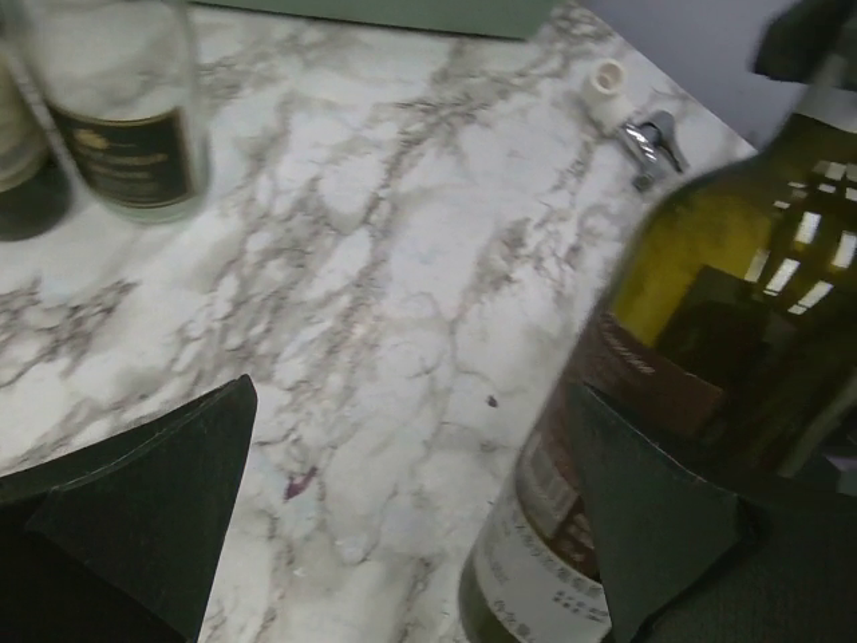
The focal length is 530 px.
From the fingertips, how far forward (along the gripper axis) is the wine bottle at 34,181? 7.1 in.
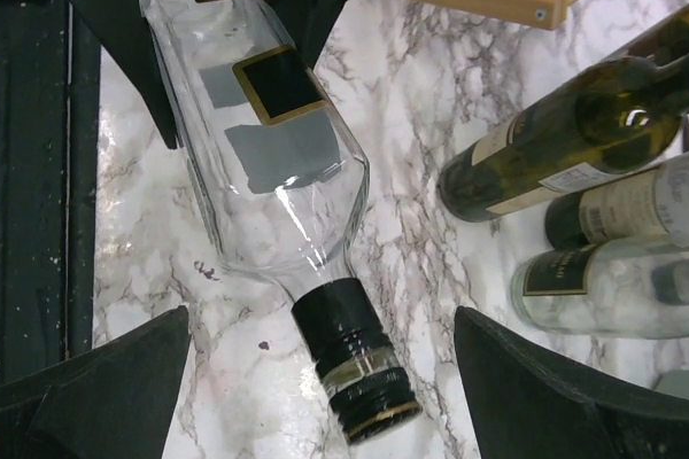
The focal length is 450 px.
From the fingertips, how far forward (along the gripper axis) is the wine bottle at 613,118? 6.1 in.
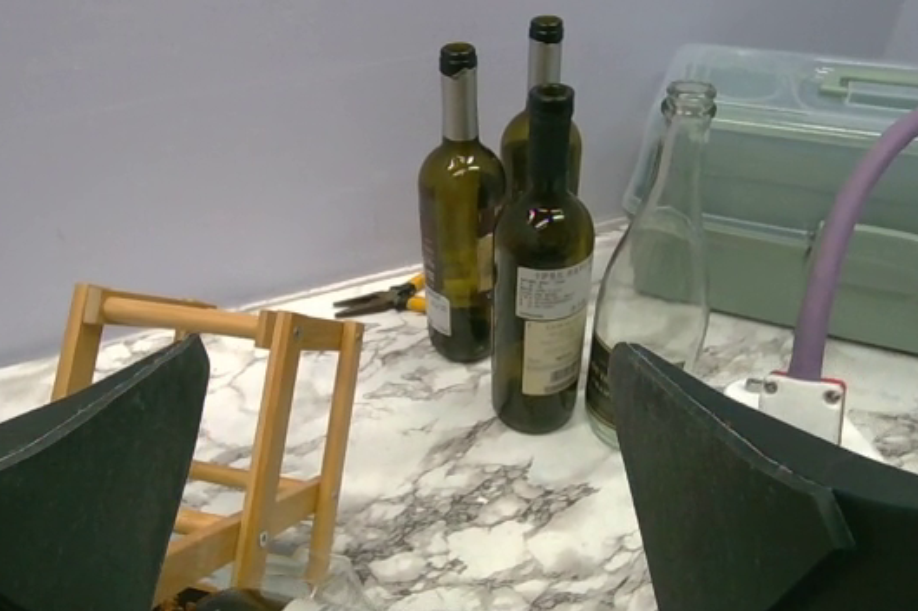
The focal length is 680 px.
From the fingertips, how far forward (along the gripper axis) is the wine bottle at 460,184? 12.8 in.
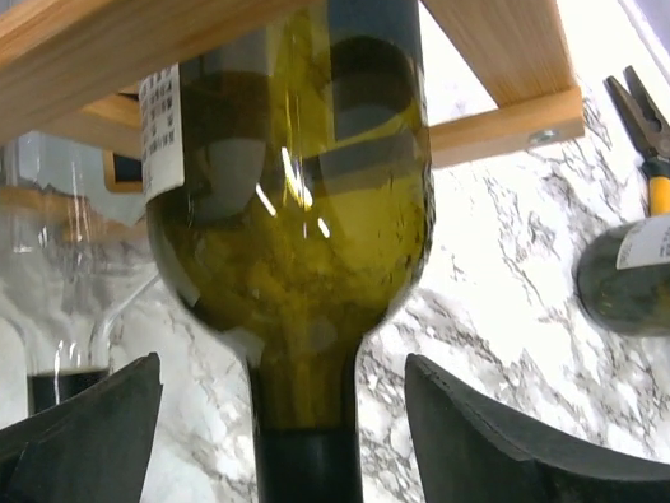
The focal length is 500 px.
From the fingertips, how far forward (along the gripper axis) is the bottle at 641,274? 4.2 in.
